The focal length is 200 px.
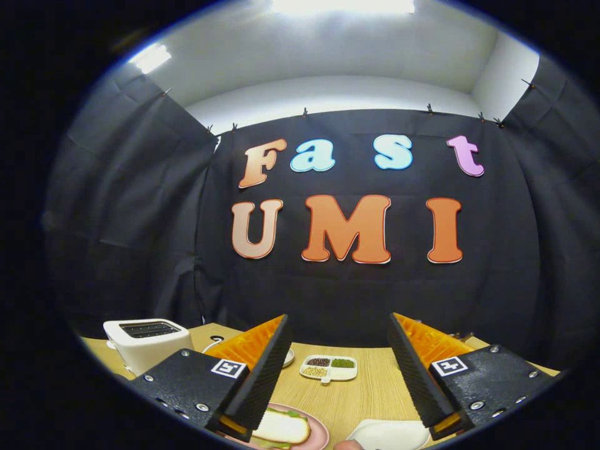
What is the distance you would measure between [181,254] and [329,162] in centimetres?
98.9

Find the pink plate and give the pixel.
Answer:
(318,432)

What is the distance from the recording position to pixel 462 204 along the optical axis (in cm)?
68.7

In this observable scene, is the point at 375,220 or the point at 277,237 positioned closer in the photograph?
the point at 375,220

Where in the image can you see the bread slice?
(282, 429)

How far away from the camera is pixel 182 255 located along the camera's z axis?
1.04 meters

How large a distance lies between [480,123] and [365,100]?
2.789 feet

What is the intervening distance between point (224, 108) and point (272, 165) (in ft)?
4.34

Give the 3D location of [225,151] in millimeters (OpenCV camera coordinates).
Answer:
(-551, -592, 1321)

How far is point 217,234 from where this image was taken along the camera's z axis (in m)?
1.13

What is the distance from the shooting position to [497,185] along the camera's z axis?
63.7cm

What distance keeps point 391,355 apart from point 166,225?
4.063 feet

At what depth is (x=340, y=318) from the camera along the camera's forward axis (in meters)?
0.73

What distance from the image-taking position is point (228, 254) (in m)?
1.06

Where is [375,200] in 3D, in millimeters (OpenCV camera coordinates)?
(318, -124, 823)

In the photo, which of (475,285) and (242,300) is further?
(242,300)

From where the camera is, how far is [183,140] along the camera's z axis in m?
1.12

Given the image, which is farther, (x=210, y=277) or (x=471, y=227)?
(x=210, y=277)

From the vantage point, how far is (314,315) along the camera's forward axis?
2.547ft
